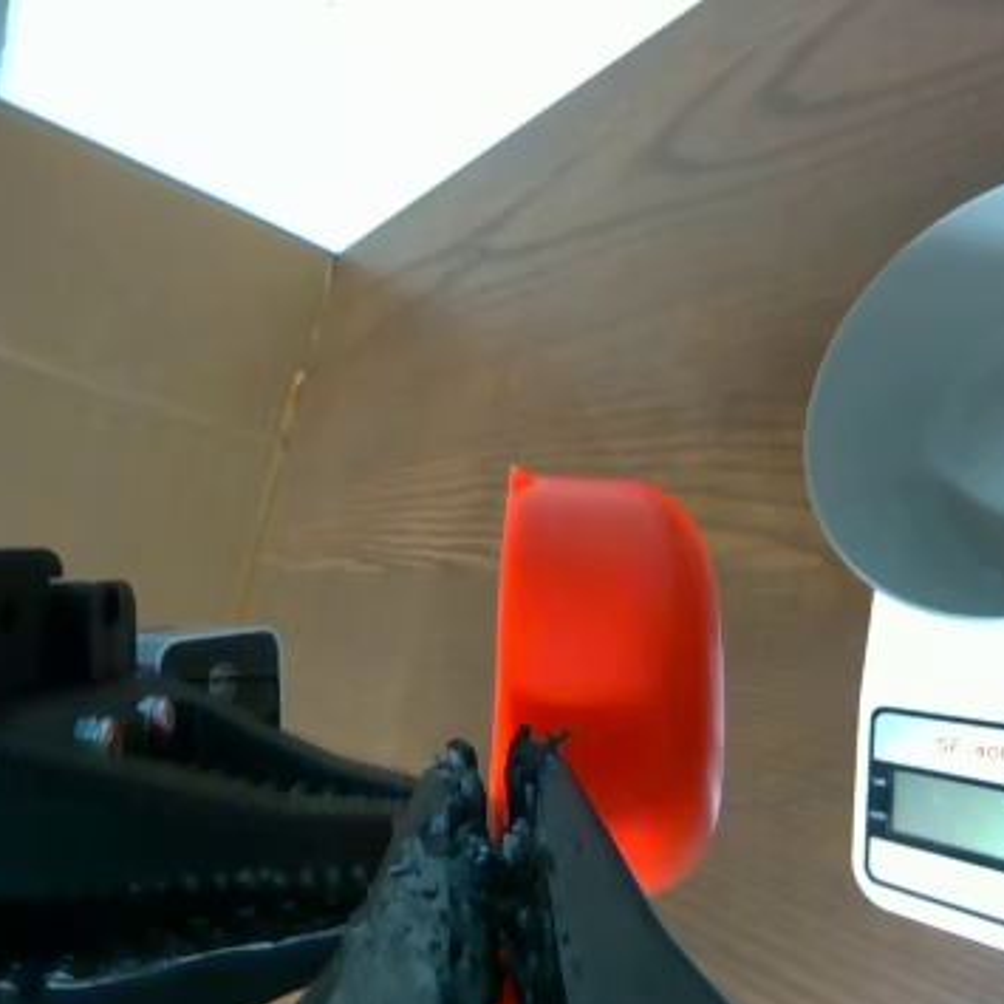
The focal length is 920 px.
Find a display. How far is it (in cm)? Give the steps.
Position in the image: (974, 818)
Edges: (973, 853), (987, 787)
Apparent span = sqrt((987 - 973)^2 + (853 - 787)^2) = 67 px
Real span: about 2.0 cm
Distance from the camera = focal length * real span / apparent span = 920 * 2.0 / 67 = 27.5 cm
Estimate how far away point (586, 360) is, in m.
0.537
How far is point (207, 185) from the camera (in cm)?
91.5
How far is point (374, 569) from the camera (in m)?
0.691
